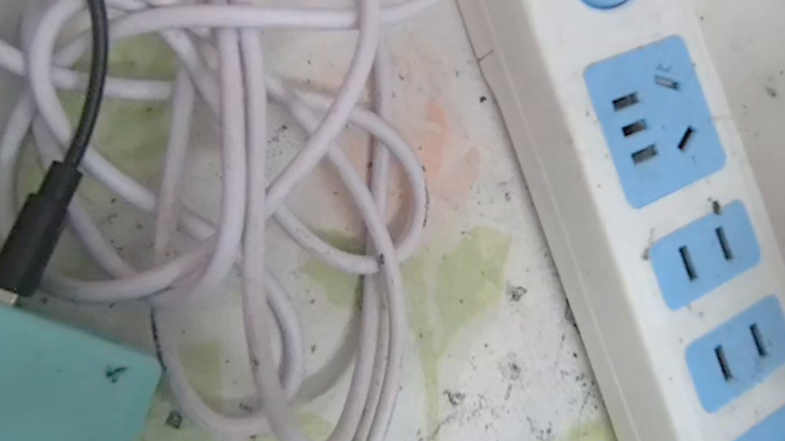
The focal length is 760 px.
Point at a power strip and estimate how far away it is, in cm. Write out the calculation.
Position in the image: (659, 233)
Endpoints: (560, 277), (763, 205)
Apparent size = sqrt((763 - 560)^2 + (277 - 205)^2) = 215 px
Real size ≈ 5.5 cm
Distance from the camera = focal length * real size / apparent size = 760 * 5.5 / 215 = 19.4 cm
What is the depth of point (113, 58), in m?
0.163
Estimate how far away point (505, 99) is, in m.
0.192
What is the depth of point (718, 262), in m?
0.185
